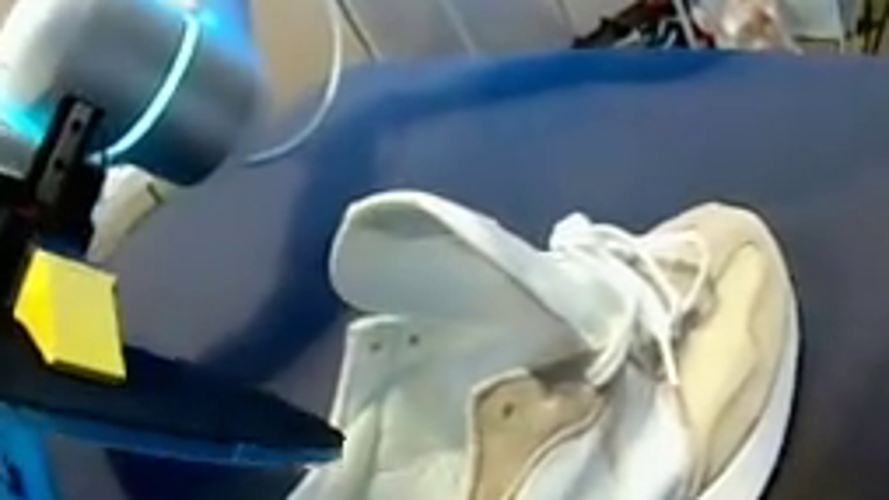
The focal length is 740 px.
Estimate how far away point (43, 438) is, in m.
0.608
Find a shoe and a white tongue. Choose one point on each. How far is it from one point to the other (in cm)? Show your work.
Shoe: at (561, 414), depth ≈ 21.9 cm
White tongue: at (411, 256), depth ≈ 22.8 cm
Difference in the image plane ≈ 6.6 cm
Depth difference = 22.8 - 21.9 = 0.9 cm
Total distance = √(difference in the image plane² + depth difference²) = √(6.6² + 0.9²) = 6.7 cm
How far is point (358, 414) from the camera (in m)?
0.263
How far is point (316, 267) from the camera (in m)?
0.600
